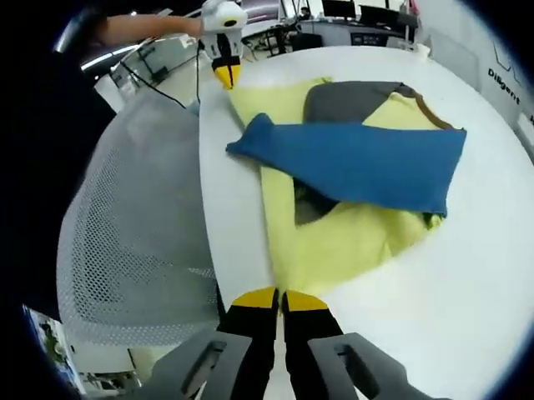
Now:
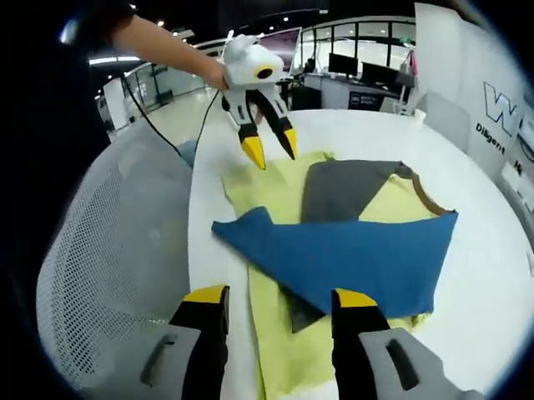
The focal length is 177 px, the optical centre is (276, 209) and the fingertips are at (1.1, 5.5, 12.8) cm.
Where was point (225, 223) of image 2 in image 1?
[237, 141]
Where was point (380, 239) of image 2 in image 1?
[385, 141]
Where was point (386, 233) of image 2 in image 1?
[391, 138]
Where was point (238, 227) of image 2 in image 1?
[246, 137]
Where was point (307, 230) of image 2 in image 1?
[310, 129]
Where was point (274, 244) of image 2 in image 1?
[279, 143]
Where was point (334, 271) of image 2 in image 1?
[342, 167]
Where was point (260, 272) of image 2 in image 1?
[271, 169]
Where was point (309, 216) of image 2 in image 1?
[311, 122]
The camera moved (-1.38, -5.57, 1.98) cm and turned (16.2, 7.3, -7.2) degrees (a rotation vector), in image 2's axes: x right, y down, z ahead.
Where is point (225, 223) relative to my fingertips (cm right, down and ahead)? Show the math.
In image 1: (237, 141)
Lens distortion: too large to triangulate
Depth by eye ≈ 24.3 cm
Right of the camera ≈ -7.2 cm
Down from the camera ≈ 2.0 cm
From the fingertips = (right, down, depth) - fingertips = (-7.2, 2.0, 24.3) - (1.1, 5.5, 12.8) = (-8.3, -3.5, 11.5) cm
Would the fingertips close on that exact spot? no
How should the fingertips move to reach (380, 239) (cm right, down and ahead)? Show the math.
In image 1: (385, 141)
Lens distortion: too large to triangulate
Depth by eye ≈ 20.0 cm
Right of the camera ≈ 13.6 cm
Down from the camera ≈ 4.0 cm
From the fingertips = (right, down, depth) - fingertips = (13.6, 4.0, 20.0) - (1.1, 5.5, 12.8) = (12.5, -1.5, 7.2) cm
Would the fingertips close on that exact spot? no
